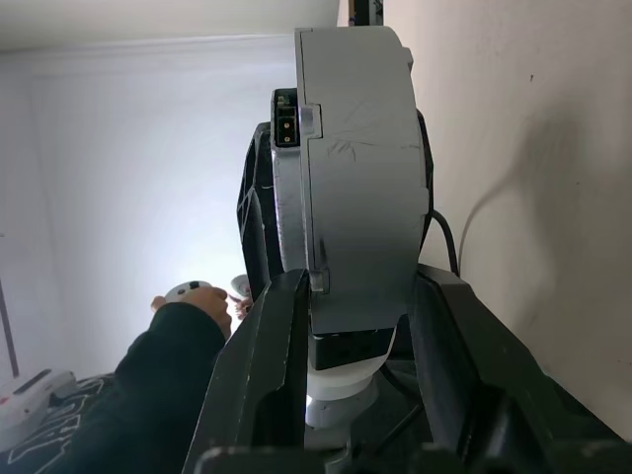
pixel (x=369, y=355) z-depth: 19 centimeters
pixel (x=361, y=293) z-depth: 9 centimeters
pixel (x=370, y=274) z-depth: 9 centimeters
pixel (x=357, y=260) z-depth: 9 centimeters
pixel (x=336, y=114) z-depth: 9 centimeters
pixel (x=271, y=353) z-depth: 7 centimeters
